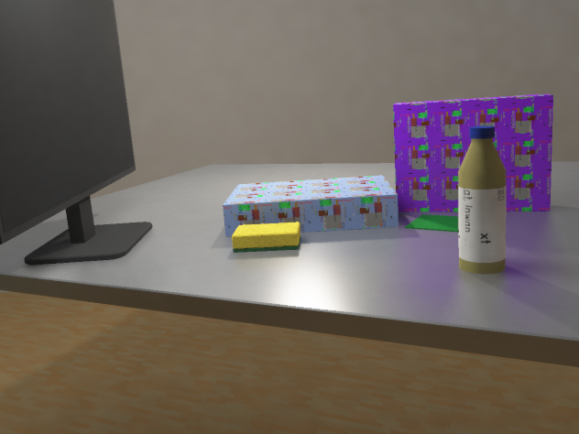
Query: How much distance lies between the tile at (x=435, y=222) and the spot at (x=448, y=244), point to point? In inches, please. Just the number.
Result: 4.8
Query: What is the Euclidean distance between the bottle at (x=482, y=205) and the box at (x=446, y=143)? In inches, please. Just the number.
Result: 13.7
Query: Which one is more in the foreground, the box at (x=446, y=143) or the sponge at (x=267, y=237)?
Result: sponge
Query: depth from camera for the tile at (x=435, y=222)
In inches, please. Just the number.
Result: 38.0
